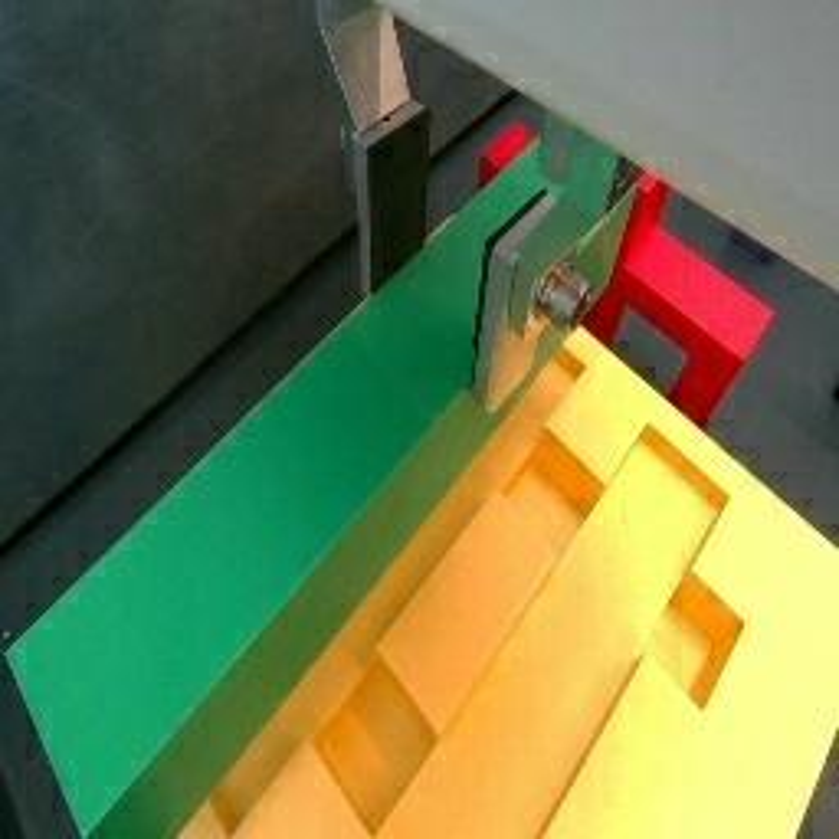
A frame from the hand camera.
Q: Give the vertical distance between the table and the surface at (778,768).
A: 53 mm
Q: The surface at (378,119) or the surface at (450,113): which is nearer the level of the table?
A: the surface at (450,113)
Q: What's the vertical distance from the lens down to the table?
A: 248 mm
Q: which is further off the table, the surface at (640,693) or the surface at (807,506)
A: the surface at (640,693)
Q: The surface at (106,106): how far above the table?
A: 91 mm
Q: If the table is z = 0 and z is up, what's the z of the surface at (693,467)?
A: 52 mm
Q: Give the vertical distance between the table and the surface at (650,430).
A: 51 mm
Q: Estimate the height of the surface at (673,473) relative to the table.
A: 44 mm
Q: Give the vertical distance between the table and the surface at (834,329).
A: 0 mm
